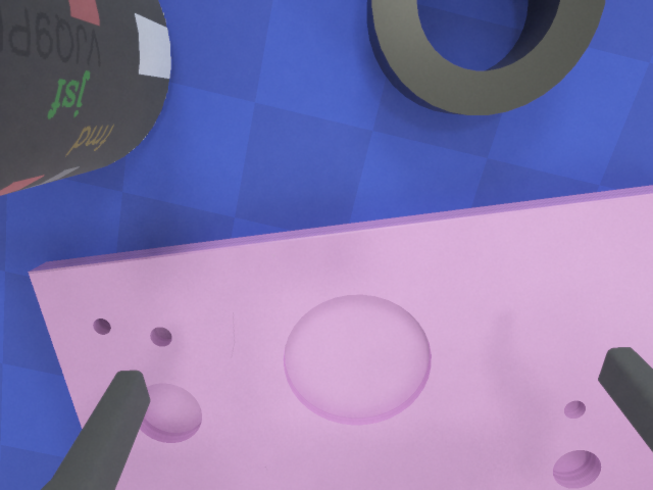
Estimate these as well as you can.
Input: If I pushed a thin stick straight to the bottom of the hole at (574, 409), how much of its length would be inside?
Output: 0.4 centimeters
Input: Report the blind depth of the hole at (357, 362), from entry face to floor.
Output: 0.4 centimeters
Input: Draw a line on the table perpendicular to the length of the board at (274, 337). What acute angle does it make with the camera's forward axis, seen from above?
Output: 8 degrees
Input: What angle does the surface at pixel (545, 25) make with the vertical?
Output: 1 degree
